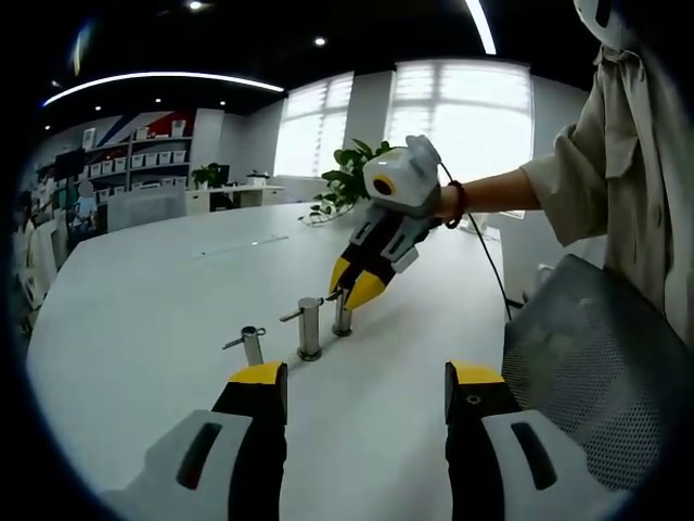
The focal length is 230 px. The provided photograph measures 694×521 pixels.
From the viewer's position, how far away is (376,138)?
8.406 feet

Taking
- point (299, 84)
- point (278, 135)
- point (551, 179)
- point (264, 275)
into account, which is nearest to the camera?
point (551, 179)

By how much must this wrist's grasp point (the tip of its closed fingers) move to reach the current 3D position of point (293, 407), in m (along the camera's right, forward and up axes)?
(-0.062, 0.045, -0.062)

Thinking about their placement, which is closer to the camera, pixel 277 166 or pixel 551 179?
pixel 551 179

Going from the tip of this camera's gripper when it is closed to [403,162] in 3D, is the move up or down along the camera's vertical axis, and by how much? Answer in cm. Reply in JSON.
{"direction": "up", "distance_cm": 16.1}

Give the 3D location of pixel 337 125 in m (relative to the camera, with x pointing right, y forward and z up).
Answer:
(-0.362, 2.926, 2.056)

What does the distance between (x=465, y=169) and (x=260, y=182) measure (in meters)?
3.051

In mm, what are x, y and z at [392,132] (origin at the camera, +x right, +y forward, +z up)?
(366, 2486, 1627)

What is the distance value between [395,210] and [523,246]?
2323mm

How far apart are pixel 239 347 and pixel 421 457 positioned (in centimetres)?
20.8

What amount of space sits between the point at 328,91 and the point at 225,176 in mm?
2141

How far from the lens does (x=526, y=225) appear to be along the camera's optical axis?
1874 millimetres

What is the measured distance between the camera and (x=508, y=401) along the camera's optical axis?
0.212ft

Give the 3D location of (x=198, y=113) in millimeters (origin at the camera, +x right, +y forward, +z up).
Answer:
(-3640, 3275, 3371)

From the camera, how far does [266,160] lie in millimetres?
4003

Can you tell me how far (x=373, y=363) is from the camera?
0.227 m

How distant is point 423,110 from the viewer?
2.179 m

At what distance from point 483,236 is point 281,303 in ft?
3.870

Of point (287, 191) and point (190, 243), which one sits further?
point (287, 191)

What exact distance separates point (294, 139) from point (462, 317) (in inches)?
162.33

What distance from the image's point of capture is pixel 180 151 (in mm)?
3267

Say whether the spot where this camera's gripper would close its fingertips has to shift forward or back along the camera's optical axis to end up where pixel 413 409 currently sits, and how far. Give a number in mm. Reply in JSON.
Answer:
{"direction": "forward", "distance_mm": 57}

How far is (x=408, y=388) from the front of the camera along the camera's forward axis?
0.648 feet

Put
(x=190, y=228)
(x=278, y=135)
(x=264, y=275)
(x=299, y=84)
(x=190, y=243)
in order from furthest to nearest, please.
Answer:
1. (x=278, y=135)
2. (x=299, y=84)
3. (x=190, y=228)
4. (x=190, y=243)
5. (x=264, y=275)

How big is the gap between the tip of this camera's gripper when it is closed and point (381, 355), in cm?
13.2

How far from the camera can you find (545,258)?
5.890 ft

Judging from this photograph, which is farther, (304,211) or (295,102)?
(295,102)
